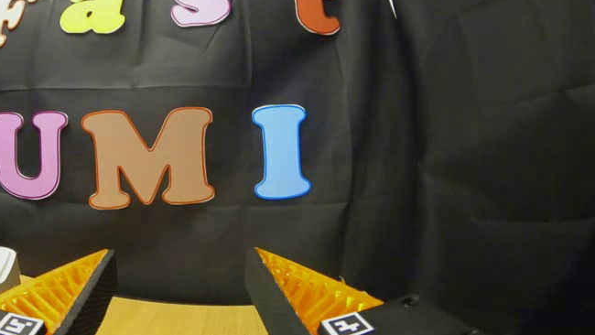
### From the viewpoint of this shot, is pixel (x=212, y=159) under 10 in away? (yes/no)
no

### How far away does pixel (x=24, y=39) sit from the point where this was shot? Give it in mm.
560

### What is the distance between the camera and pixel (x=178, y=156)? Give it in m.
0.714

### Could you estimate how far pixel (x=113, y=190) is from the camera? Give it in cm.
66.2

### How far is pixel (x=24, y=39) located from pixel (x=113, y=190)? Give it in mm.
639

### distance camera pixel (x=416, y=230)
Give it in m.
0.902

